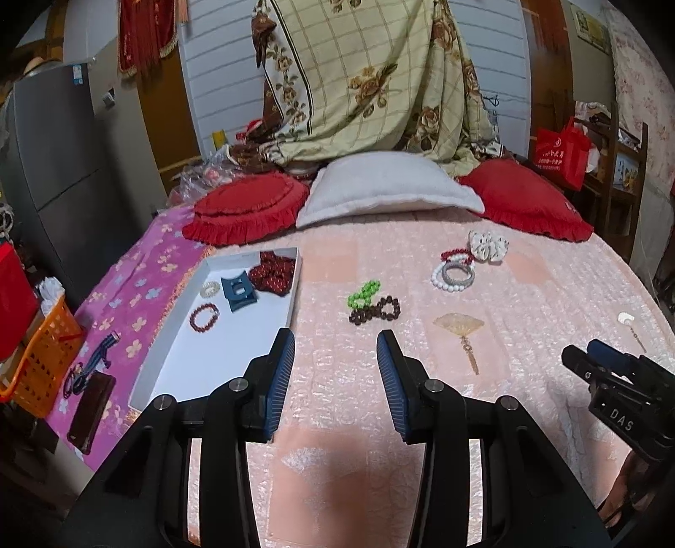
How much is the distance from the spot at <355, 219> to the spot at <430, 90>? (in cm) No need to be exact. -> 73 centimetres
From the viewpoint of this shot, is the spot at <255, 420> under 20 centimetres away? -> Yes
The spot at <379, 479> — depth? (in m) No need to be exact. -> 0.19 metres
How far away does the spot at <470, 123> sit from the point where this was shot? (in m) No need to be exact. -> 0.87 metres
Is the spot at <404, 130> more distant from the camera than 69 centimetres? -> Yes
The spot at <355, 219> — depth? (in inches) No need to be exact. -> 24 inches
